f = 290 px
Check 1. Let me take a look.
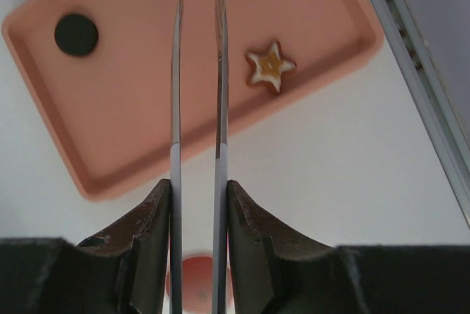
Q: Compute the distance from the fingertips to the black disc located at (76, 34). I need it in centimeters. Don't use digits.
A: Twenty-six centimetres.
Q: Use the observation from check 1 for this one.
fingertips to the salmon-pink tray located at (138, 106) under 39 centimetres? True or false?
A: True.
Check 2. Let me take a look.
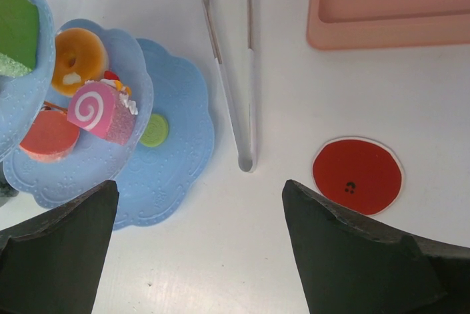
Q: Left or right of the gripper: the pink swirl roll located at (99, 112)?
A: Left.
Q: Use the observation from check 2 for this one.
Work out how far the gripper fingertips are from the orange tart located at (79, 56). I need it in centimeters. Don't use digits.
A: Twenty-one centimetres.
